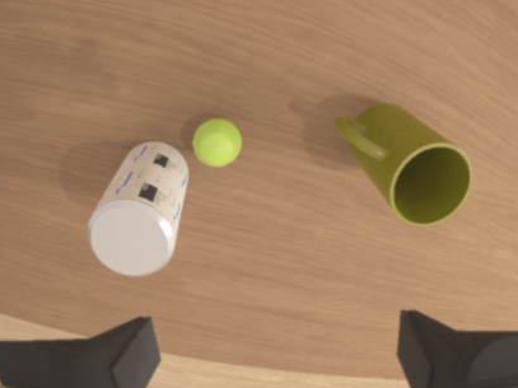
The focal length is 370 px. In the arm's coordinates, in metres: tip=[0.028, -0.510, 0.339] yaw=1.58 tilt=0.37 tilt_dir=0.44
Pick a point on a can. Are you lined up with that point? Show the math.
Can: at (140, 211)
Where the gripper would land: (243, 104)
Error right in the picture ≈ -0.076 m
Error up in the picture ≈ -0.032 m
Picture right, in the arm's axes = (cos(yaw), sin(yaw)) = (cos(1.58), sin(1.58)) = (-0.009, 1.000)
Picture up, in the arm's axes = (-sin(yaw), cos(yaw)) = (-1.000, -0.009)
Move = error right · picture right + error up · picture up = -0.076 · (-0.009, 1.000) + (-0.032) · (-1.000, -0.009) = (0.033, -0.076) m
Target = tip + move = (0.028, -0.510) + (0.033, -0.076) = (0.061, -0.586) m
Distance to move = √(0.033² + (-0.076)²) = 0.083 m
Lined up (within 0.02 m)? 0.083 ≥ 0.02, so no
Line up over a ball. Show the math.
Ball: at (217, 143)
Where the gripper would land: (243, 104)
Error right in the picture ≈ -0.024 m
Error up in the picture ≈ -0.021 m
Picture right, in the arm's axes = (cos(yaw), sin(yaw)) = (cos(1.58), sin(1.58)) = (-0.009, 1.000)
Picture up, in the arm's axes = (-sin(yaw), cos(yaw)) = (-1.000, -0.009)
Move = error right · picture right + error up · picture up = -0.024 · (-0.009, 1.000) + (-0.021) · (-1.000, -0.009) = (0.021, -0.024) m
Target = tip + move = (0.028, -0.510) + (0.021, -0.024) = (0.049, -0.534) m
Distance to move = √(0.021² + (-0.024)²) = 0.032 m
Lined up already (within 0.02 m)? 0.032 ≥ 0.02, so no
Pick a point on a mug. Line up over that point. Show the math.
Mug: at (423, 177)
Where the gripper would land: (243, 104)
Error right in the picture ≈ 0.160 m
Error up in the picture ≈ -0.067 m
Picture right, in the arm's axes = (cos(yaw), sin(yaw)) = (cos(1.58), sin(1.58)) = (-0.009, 1.000)
Picture up, in the arm's axes = (-sin(yaw), cos(yaw)) = (-1.000, -0.009)
Move = error right · picture right + error up · picture up = 0.160 · (-0.009, 1.000) + (-0.067) · (-1.000, -0.009) = (0.066, 0.161) m
Target = tip + move = (0.028, -0.510) + (0.066, 0.161) = (0.094, -0.349) m
Distance to move = √(0.066² + 0.161²) = 0.174 m
Lined up already (within 0.02 m)? 0.174 ≥ 0.02, so no
